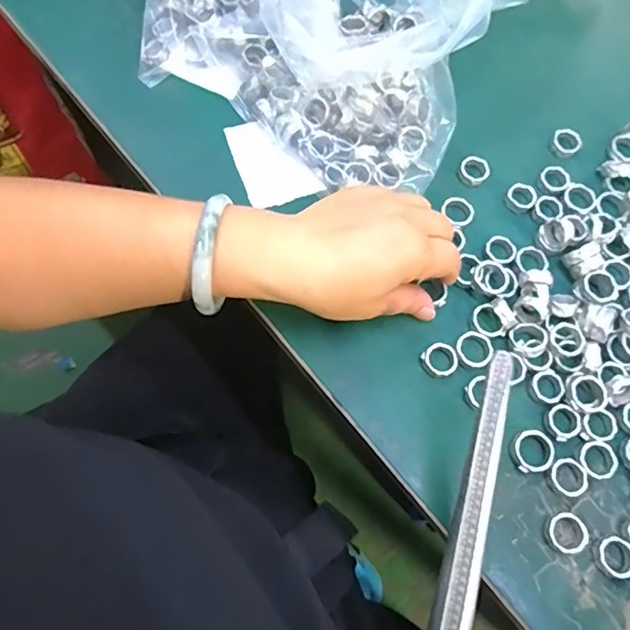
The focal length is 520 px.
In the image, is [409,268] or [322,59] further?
[322,59]

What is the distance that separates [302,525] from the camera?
347mm

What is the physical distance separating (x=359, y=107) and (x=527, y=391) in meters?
0.219

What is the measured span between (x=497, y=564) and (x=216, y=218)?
0.248 m

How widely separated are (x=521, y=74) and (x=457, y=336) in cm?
23.3

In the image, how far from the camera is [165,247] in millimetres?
272

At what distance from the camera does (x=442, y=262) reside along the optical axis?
0.944 ft

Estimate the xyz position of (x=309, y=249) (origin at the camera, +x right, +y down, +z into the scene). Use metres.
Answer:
(-0.003, -0.035, 0.279)

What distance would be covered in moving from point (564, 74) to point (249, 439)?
0.399m

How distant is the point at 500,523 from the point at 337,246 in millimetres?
185

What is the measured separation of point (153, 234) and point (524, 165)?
0.273 meters

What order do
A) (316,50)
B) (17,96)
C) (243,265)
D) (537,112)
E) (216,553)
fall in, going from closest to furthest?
(216,553)
(243,265)
(316,50)
(537,112)
(17,96)

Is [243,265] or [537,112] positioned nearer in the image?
[243,265]

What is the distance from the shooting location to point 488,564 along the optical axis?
0.958ft

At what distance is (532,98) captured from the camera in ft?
1.334

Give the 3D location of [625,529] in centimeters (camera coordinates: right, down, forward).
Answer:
(18.0, 12.5, 29.9)

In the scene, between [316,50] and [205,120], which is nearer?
[316,50]

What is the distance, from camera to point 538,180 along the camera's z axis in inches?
14.79

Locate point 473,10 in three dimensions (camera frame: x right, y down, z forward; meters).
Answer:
(0.098, -0.188, 0.319)

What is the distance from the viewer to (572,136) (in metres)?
0.385

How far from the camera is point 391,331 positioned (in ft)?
1.094

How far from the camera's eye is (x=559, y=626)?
0.285 m

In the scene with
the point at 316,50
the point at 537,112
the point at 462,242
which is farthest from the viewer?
the point at 537,112
